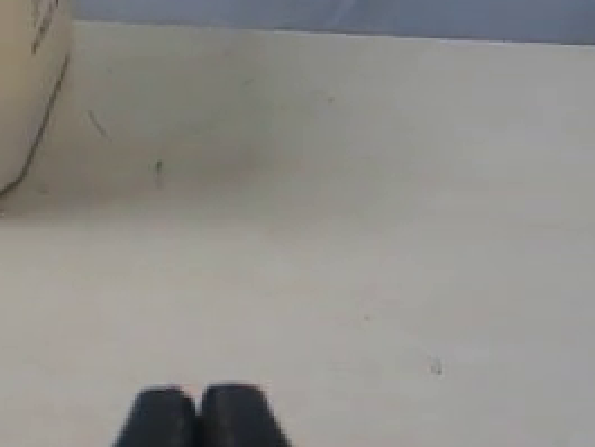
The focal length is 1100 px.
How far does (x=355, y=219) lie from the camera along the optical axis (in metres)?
0.504

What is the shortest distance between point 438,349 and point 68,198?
18.5 cm

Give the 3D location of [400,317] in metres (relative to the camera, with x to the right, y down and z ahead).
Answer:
(0.040, 0.037, 0.445)

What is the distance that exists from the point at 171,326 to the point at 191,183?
10.8 centimetres

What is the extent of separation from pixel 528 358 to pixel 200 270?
0.442 ft

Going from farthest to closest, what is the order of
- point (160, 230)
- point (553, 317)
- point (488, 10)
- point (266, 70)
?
point (488, 10) → point (266, 70) → point (160, 230) → point (553, 317)

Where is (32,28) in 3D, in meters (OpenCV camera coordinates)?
(-0.120, -0.089, 0.492)

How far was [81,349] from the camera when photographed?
0.416 m

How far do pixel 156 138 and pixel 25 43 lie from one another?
0.318 feet

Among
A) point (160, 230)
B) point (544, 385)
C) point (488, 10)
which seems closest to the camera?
point (544, 385)

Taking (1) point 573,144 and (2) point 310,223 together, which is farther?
(1) point 573,144

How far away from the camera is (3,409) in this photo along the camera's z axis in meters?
0.386

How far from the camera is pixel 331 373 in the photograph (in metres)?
0.414

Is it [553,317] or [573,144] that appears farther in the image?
[573,144]

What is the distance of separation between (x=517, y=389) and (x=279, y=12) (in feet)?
1.501

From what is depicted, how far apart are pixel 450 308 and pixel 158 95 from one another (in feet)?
0.740

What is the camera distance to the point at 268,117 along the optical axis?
0.583 metres

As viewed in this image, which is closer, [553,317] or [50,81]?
[553,317]

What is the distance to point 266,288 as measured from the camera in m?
0.456

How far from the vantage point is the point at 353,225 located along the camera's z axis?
1.636 ft

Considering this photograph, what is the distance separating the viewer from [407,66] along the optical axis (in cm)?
64.4

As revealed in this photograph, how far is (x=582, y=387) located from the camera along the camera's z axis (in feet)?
1.369

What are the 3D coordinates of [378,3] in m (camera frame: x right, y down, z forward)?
(0.058, -0.158, 0.795)
